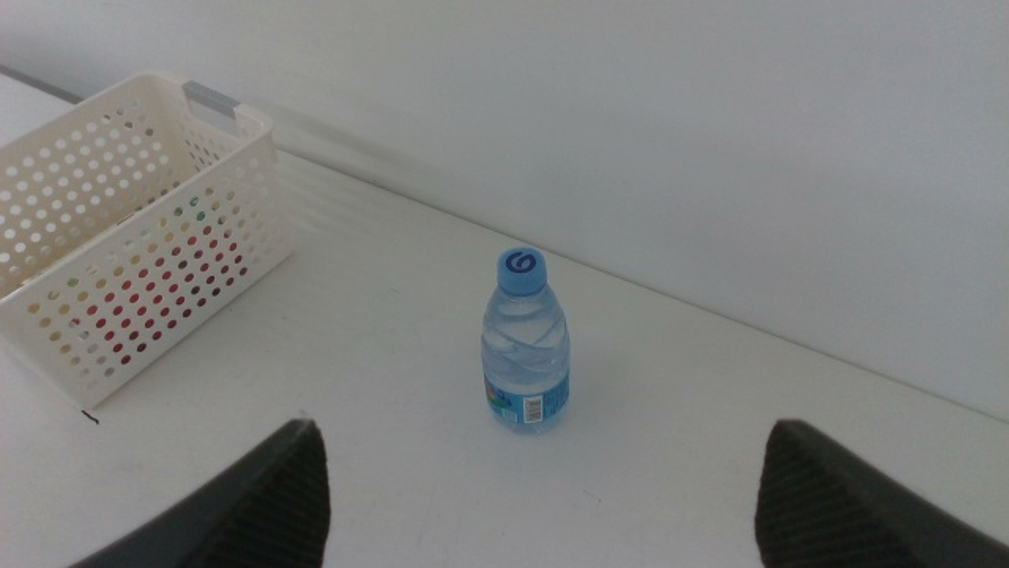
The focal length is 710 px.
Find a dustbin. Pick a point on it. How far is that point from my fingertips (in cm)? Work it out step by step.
Where the fingertips would meet: at (538, 480), depth ≈ 11.9 cm
Dustbin: at (134, 223), depth ≈ 52.3 cm
Ahead = object depth − fingertip depth = 52.3 − 11.9 = 40.4 cm
Right of the fingertips ≈ -27.0 cm
Down from the fingertips ≈ -7.9 cm
Distance = √(ahead² + right² + down²) = √(40.4² + (-27.0)² + (-7.9)²) = 49.2 cm
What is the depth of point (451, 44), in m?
0.594
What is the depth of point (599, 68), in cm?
53.4
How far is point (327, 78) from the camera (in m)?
0.707
